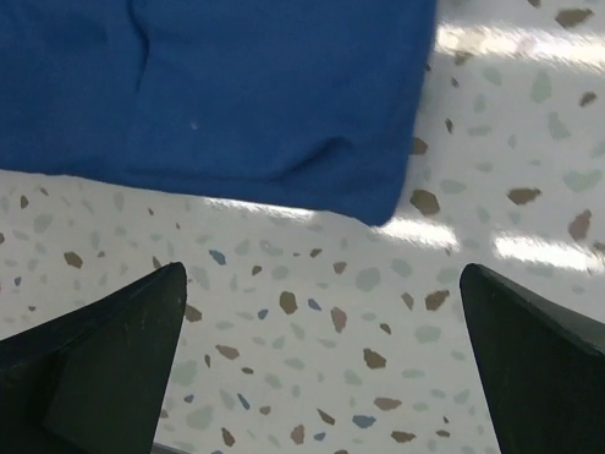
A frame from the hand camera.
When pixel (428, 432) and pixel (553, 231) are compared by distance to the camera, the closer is pixel (553, 231).
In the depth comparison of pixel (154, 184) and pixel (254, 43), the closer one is pixel (254, 43).
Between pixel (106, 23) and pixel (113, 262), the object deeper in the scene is pixel (113, 262).
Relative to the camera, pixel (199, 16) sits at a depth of 29.2 centimetres.
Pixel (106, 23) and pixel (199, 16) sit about 8.4 centimetres from each other.
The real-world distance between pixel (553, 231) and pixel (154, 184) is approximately 27.5 centimetres.
